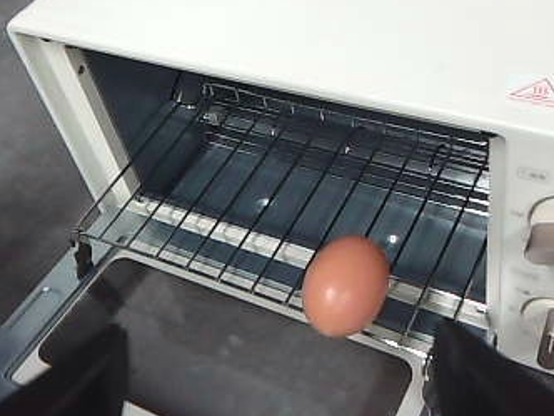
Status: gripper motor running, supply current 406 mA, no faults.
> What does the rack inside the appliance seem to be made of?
Metal wire
> What distance is the point at (47, 197) from the camera at? Measure in mm. A rough figure will do.
622mm.
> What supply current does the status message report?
406 mA
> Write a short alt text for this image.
A brown egg at the open front of a white toaster oven.
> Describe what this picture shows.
A brown egg is at the front of a wire rack in a white toaster oven with its door open, with dark gripper fingers at the bottom corners.
